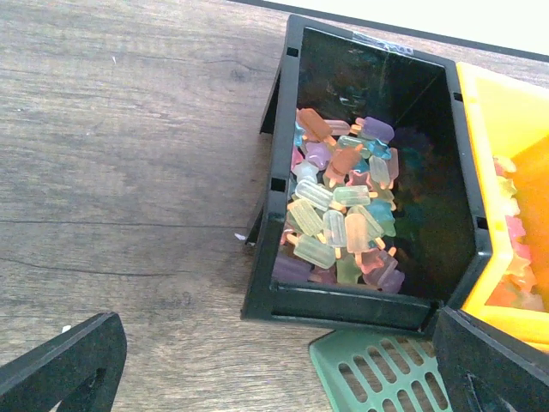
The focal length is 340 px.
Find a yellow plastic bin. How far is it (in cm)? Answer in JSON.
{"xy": [506, 107], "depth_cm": 24.8}
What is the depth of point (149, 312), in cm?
19.6
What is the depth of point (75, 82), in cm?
24.5
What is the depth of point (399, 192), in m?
0.251
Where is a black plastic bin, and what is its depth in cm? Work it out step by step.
Location: (341, 73)
Endpoints: (359, 326), (393, 45)
Apparent span = √((393 - 359)² + (326 - 45)²) = 283 px
Physical span ≈ 17.4 cm
Distance from the camera = focal length · physical span / apparent span = 340 · 17.4 / 283 = 20.9 cm
